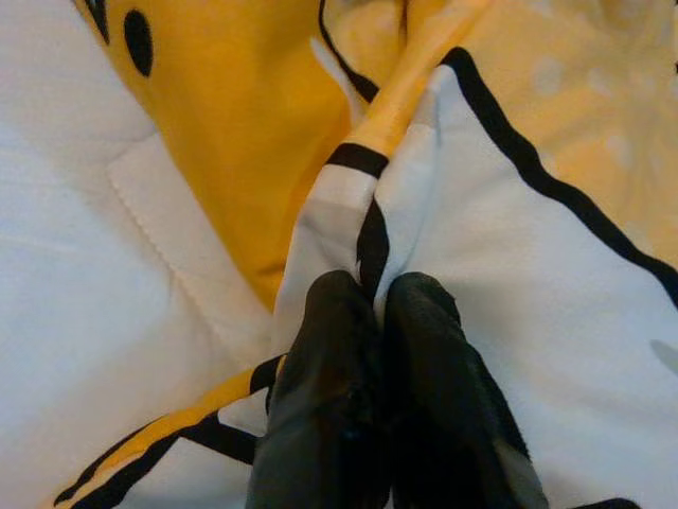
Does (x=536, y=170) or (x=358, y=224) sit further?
(x=536, y=170)

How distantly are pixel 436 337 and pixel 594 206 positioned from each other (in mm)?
78

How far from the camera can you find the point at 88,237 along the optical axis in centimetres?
12.1

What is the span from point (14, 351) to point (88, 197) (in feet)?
0.148

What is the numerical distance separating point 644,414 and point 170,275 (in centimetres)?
13.2

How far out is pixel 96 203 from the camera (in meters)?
0.125

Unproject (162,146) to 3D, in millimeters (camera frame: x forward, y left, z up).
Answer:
(129, 54, 31)

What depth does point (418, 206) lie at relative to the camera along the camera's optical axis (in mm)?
97

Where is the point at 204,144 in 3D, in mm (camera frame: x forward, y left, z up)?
(113, 36, 28)

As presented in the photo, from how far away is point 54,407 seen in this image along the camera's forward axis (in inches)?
4.21

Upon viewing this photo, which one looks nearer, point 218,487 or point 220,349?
point 218,487

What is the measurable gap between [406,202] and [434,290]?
2.1 centimetres

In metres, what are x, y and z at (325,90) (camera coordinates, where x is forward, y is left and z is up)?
(0.113, 0.004, 0.042)

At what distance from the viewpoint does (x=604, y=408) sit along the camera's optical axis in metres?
0.106

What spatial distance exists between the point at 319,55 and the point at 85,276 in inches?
3.47

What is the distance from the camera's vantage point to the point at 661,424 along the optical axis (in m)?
0.109

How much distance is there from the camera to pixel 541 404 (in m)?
0.101

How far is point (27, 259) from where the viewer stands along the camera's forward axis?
0.114 metres

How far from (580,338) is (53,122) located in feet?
0.519

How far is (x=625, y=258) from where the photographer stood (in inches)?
4.69

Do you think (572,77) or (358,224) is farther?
(572,77)
